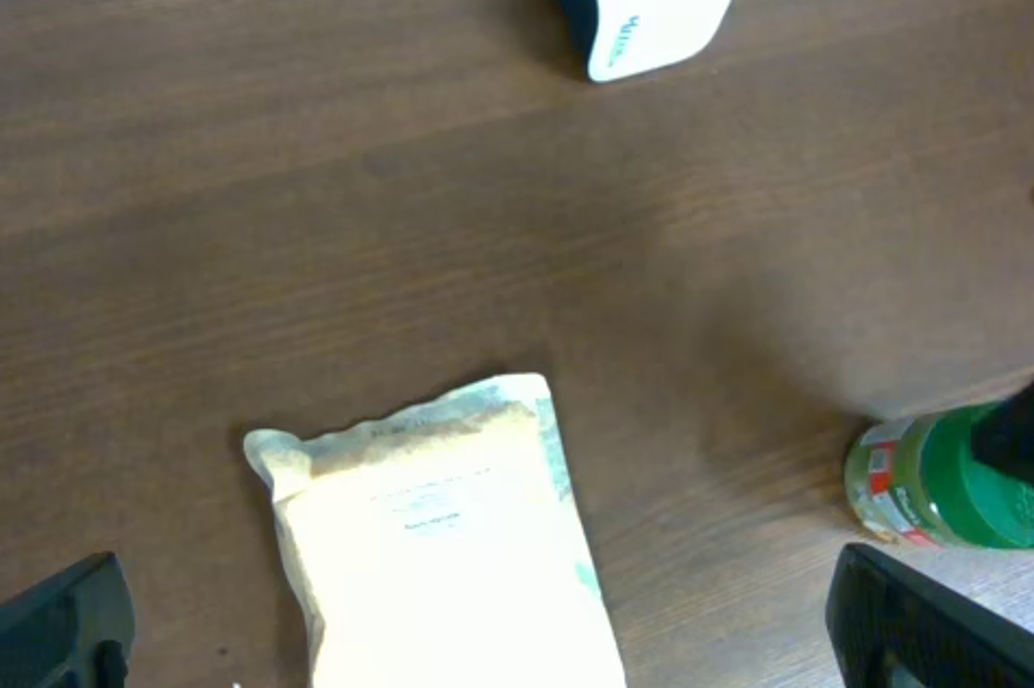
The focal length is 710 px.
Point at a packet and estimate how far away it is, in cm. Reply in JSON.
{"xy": [427, 521], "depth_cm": 32.5}
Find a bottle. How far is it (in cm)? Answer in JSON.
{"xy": [930, 497], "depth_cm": 32.2}
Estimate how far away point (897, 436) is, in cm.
35.4
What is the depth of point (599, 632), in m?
0.337
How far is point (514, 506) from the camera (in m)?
0.337
